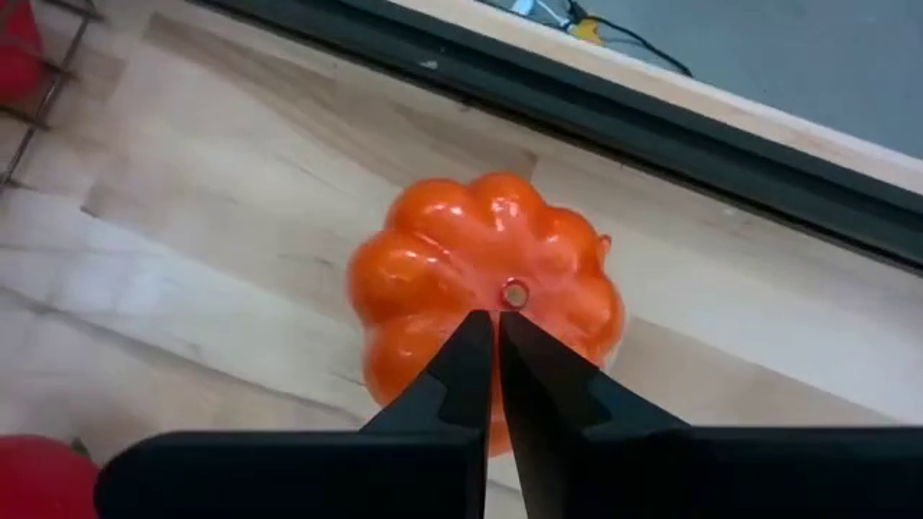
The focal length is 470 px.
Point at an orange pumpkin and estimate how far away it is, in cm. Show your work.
Location: (476, 250)
Opposite edges: (352, 302), (604, 256)
Size in pixels = sqrt((604 - 352)**2 + (302 - 256)**2) = 256 px
Physical size ~ 7.2 cm
Depth = focal length * physical size / size in pixels = 470 * 7.2 / 256 = 13.2 cm
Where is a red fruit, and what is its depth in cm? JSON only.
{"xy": [46, 473], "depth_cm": 14.4}
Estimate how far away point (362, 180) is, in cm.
18.5
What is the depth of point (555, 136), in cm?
18.4
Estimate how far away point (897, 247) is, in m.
0.164
